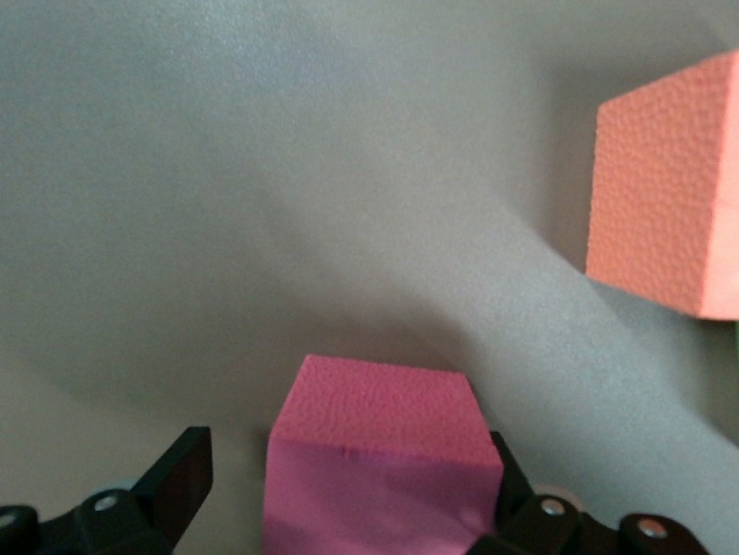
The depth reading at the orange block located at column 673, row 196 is 11.2cm.
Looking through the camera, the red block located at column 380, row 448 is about 11.2cm away.
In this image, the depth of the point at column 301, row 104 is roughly 15.3cm.
